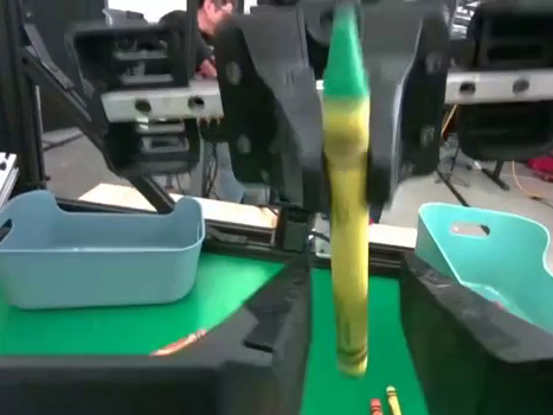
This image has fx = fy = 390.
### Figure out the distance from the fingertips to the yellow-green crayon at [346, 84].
Approx. 2.3 inches

